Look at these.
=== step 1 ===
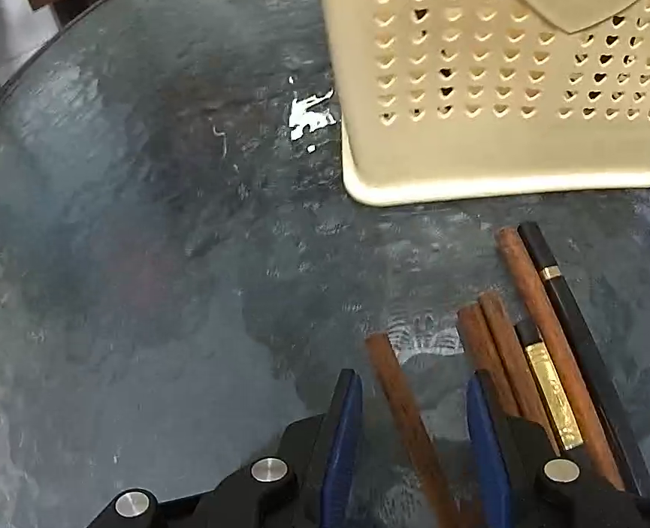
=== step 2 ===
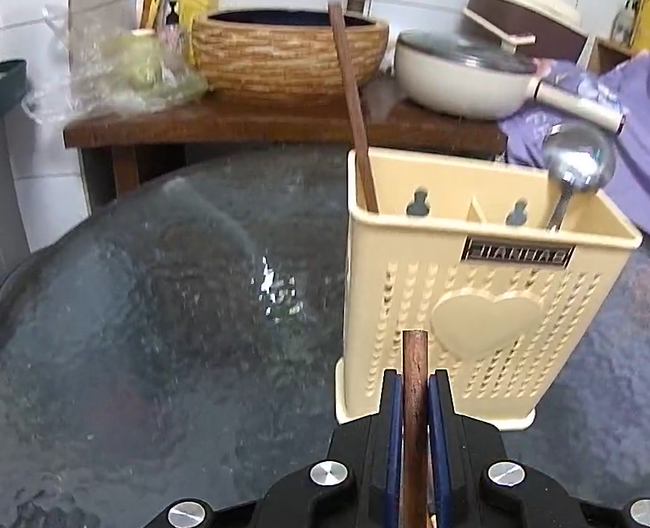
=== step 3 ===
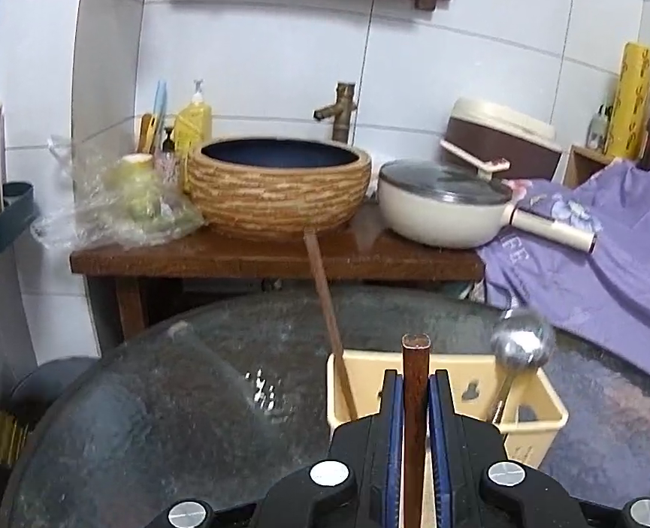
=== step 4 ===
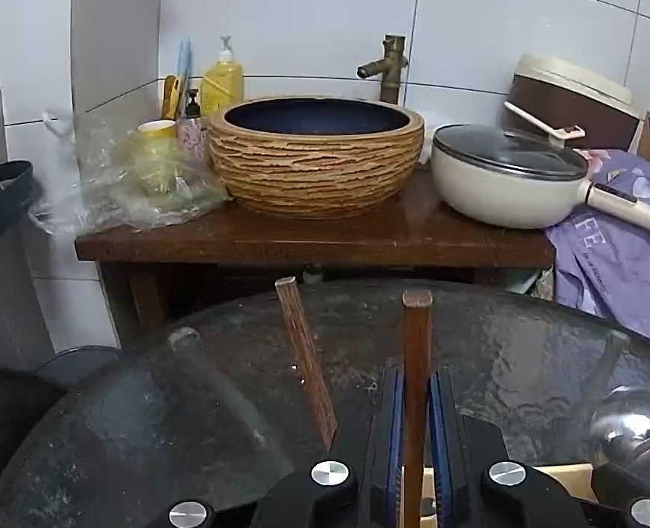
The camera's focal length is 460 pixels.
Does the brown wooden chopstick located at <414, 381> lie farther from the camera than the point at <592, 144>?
no

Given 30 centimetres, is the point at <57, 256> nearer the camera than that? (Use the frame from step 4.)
no

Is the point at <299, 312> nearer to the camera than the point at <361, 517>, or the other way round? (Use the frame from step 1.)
the point at <361, 517>

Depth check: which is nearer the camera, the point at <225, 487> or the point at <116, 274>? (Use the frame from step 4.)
the point at <225, 487>

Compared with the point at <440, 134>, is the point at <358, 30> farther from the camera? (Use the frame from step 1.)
no

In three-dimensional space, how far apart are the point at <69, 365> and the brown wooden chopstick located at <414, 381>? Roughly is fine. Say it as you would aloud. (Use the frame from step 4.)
eighty-seven centimetres

